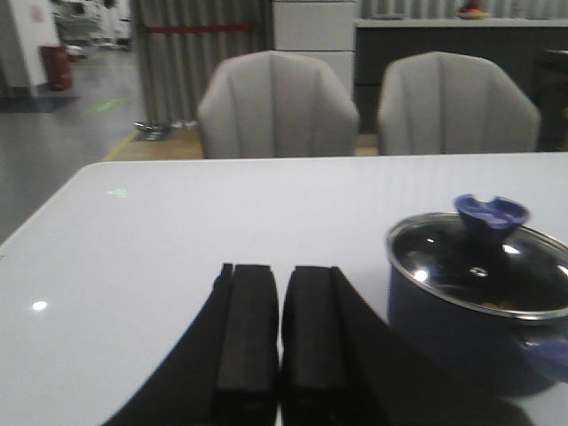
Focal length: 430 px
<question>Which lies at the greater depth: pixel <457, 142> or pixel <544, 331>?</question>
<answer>Pixel <457, 142>.</answer>
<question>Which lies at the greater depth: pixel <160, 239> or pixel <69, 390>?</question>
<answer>Pixel <160, 239>.</answer>
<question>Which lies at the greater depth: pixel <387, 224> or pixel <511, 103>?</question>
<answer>Pixel <511, 103>.</answer>
